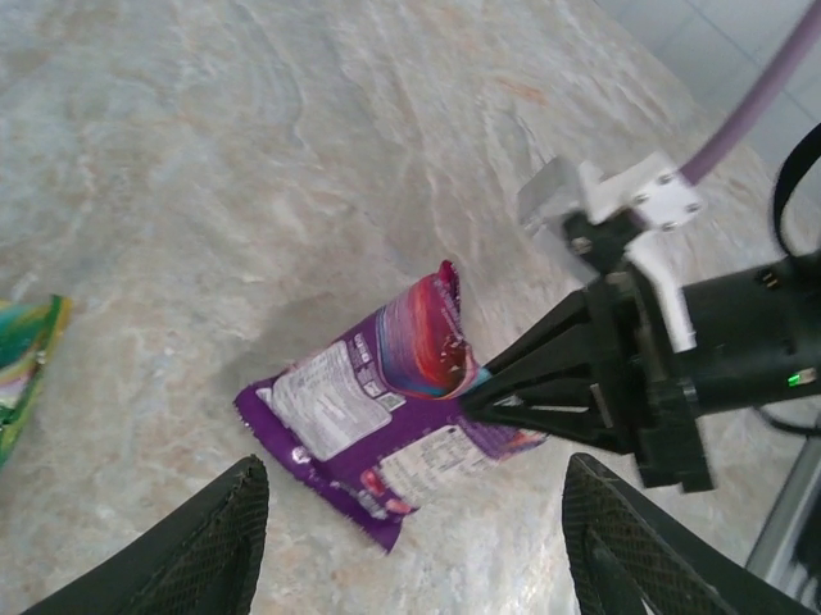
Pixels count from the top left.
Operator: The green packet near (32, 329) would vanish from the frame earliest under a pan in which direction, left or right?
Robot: right
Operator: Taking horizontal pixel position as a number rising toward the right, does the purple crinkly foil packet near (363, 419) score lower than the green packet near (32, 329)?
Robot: no
